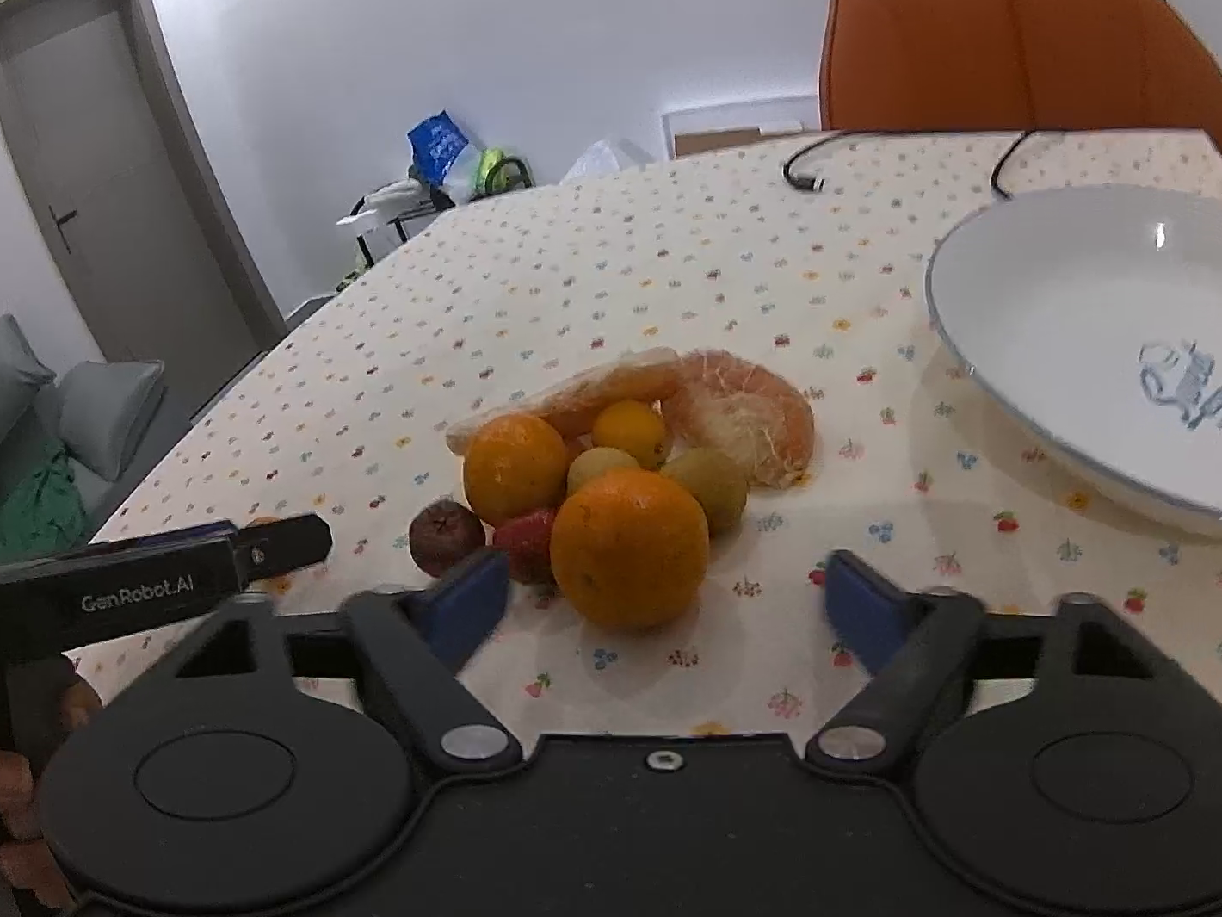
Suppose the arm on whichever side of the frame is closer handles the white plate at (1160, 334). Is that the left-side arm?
No
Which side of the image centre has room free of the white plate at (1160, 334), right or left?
Left
